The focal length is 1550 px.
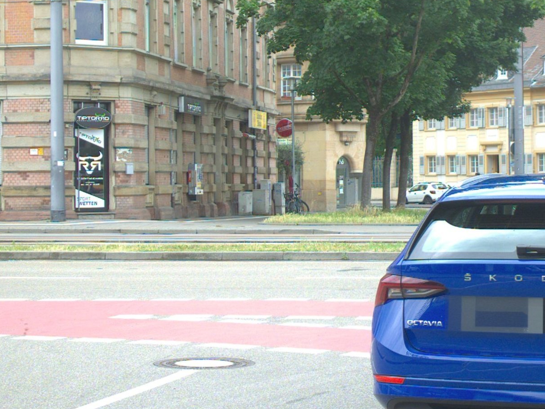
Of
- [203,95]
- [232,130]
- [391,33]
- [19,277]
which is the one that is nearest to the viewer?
[19,277]

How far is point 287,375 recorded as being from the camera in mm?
11309

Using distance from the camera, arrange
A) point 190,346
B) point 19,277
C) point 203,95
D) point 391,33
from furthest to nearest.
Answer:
1. point 203,95
2. point 391,33
3. point 19,277
4. point 190,346

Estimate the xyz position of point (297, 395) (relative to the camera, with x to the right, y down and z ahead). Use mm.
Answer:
(169, 1256, 10283)

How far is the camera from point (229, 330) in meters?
14.5

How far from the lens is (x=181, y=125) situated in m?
48.1

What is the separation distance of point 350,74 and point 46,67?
9.32m

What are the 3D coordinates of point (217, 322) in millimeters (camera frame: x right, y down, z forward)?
(-542, 1153, 15248)

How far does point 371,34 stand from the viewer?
4297 cm

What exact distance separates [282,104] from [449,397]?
5769 cm

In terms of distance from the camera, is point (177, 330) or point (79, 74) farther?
point (79, 74)

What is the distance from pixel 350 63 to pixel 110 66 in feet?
22.3

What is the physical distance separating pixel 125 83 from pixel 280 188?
18.2 meters

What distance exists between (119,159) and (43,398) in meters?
34.0

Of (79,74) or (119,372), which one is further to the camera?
(79,74)

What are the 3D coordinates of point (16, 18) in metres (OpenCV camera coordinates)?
(-7.14, -5.15, 43.11)

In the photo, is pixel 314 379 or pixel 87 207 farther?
pixel 87 207

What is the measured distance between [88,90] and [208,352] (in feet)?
102

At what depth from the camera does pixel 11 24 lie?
43.2 meters

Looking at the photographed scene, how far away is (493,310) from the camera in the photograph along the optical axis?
7.21 m

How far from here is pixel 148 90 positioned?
44.7 m

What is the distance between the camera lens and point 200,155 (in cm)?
5135

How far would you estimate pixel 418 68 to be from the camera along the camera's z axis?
46531 mm
